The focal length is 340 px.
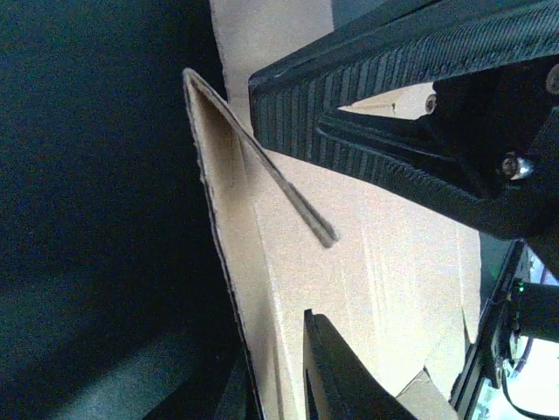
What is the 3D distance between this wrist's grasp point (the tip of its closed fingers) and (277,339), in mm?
33

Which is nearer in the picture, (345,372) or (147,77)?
(345,372)

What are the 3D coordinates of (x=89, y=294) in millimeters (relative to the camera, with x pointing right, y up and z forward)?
(-50, -22, 90)

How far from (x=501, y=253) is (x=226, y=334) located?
429 mm

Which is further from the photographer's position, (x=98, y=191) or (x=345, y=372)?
(x=98, y=191)

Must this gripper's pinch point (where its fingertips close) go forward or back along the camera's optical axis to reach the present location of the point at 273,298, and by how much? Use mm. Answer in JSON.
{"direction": "forward", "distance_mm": 33}

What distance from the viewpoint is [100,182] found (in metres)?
0.092

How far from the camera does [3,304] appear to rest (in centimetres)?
7.8

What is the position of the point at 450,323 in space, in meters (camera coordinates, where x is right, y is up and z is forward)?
(0.139, -0.090, 0.278)

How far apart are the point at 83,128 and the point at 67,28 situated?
0.99 inches

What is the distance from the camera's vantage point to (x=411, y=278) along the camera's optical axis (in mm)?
220

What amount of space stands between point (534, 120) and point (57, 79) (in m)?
0.114

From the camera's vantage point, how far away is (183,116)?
0.109 metres

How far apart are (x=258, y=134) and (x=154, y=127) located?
0.129 ft

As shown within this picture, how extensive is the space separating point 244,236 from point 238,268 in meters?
0.014

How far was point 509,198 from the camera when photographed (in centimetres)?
8.3

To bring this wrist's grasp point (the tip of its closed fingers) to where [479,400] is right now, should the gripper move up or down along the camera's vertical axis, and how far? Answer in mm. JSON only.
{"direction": "down", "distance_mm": 153}

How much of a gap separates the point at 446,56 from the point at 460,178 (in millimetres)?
35

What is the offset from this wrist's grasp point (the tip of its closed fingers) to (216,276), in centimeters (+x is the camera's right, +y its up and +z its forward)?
(-2.2, 1.1, 2.2)

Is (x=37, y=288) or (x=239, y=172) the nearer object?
(x=37, y=288)

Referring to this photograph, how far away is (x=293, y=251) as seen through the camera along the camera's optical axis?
13.6 centimetres

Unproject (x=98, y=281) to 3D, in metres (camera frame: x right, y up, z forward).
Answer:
(-0.049, -0.018, 0.091)

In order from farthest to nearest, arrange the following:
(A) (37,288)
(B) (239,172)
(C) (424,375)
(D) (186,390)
(C) (424,375), (B) (239,172), (A) (37,288), (D) (186,390)

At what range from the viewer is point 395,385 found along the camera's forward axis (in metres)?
0.209

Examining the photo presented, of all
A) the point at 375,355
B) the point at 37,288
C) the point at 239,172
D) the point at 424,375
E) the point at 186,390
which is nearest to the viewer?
the point at 186,390

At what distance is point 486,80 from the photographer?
92 mm

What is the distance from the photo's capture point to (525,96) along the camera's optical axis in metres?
0.078
